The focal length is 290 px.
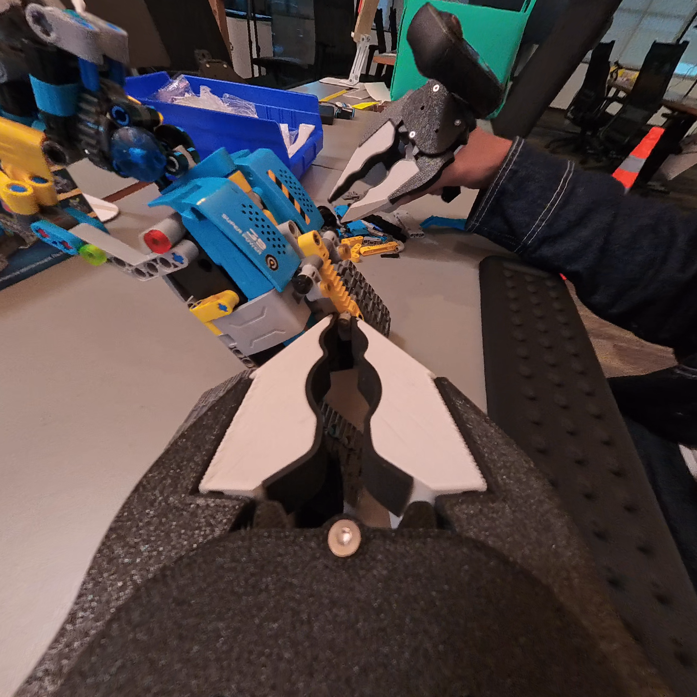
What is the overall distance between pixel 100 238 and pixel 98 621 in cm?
11.8

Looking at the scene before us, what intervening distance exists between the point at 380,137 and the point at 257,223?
28.1cm

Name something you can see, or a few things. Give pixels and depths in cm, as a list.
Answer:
- grey table [75,377]: 22.0 cm
- blue-and-yellow tracked robot model [241,260]: 11.1 cm

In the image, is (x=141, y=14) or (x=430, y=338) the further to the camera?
(x=141, y=14)

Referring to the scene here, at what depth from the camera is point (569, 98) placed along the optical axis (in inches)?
175.30

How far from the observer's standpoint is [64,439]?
0.190 m

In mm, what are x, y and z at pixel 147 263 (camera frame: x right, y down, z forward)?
(-76, -32, 110)

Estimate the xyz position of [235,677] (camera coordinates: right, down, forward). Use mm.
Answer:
(-15, 42, 38)

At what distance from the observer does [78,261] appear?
1.015ft

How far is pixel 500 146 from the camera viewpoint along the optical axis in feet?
1.011

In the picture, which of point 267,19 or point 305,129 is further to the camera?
point 267,19

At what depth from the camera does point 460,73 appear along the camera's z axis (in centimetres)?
23.1

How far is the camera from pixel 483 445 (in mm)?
73

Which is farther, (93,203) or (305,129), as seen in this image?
(305,129)

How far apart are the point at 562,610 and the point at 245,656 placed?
0.046 metres

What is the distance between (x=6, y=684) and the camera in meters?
0.123

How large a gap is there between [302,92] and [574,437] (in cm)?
140.1

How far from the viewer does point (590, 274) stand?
315 mm
